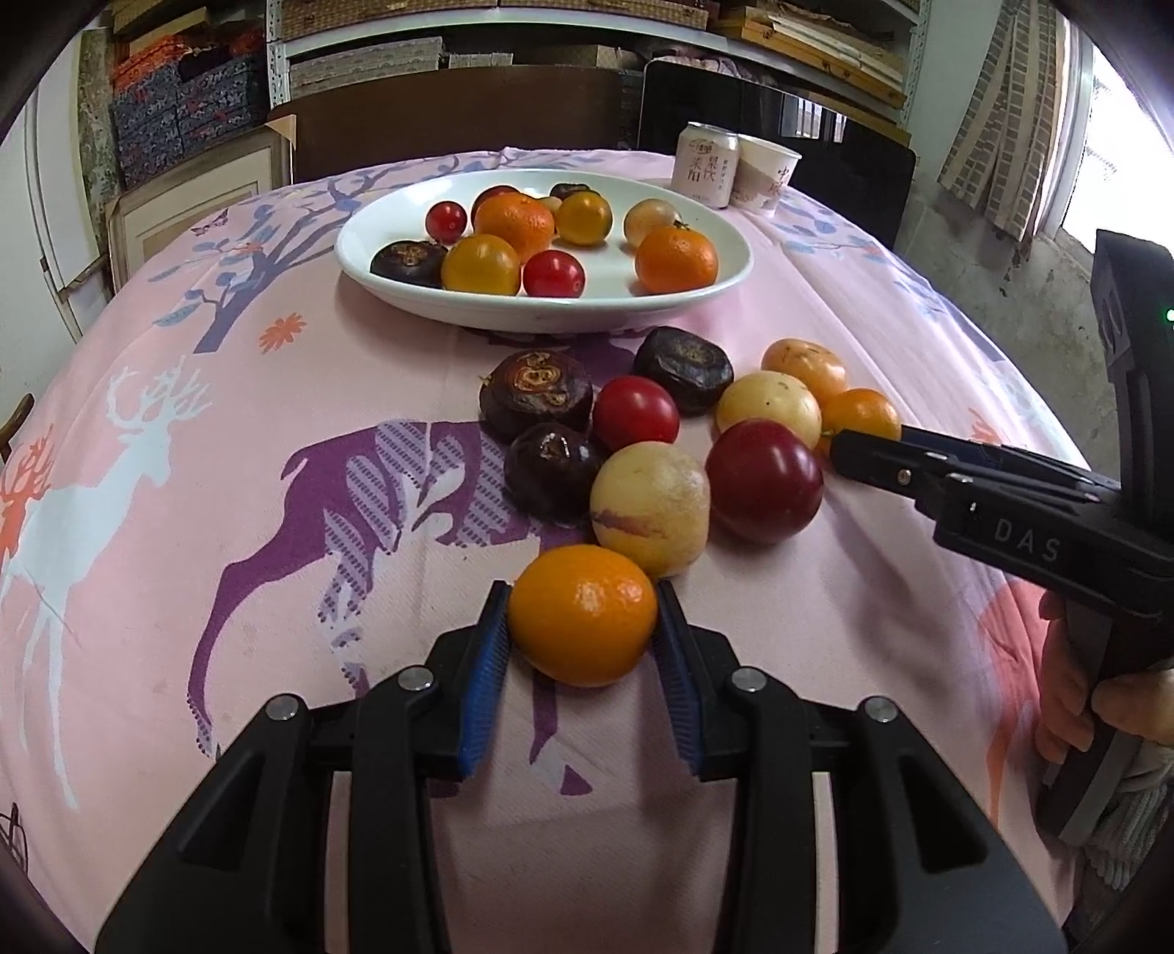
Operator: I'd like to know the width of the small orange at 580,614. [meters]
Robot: ~0.034 m
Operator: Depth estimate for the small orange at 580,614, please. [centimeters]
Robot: ~9.7 cm
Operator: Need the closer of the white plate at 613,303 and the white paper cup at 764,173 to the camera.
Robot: the white plate
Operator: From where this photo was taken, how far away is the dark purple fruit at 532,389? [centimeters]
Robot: ~15.6 cm
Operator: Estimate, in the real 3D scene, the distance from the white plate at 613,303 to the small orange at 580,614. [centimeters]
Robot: ~12.3 cm
